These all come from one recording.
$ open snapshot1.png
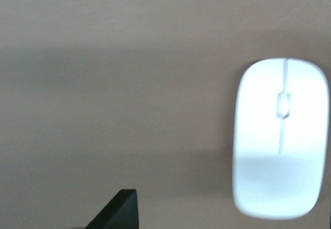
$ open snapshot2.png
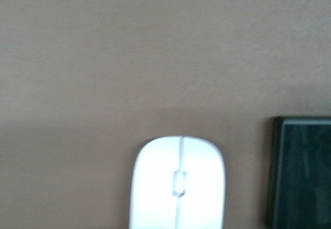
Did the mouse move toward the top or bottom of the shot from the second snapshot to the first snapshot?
Top

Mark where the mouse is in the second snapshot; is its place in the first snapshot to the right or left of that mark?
Right

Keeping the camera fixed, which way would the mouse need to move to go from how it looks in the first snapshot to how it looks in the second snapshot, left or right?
Left

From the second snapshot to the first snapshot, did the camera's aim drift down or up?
Down

